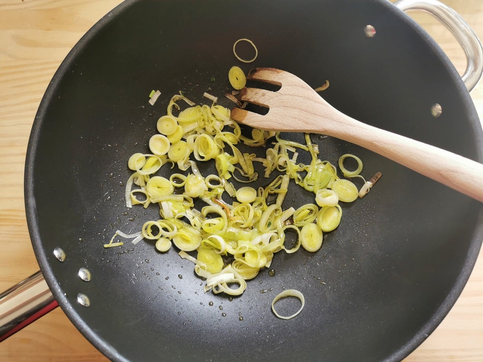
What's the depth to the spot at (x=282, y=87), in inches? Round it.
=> 13 in.
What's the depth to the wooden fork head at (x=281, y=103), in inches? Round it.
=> 13 in.
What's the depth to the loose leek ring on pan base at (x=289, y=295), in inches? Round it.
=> 13 in.
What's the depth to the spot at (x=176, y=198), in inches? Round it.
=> 13 in.
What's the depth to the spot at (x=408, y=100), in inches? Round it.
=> 12 in.
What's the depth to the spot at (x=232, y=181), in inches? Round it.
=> 14 in.
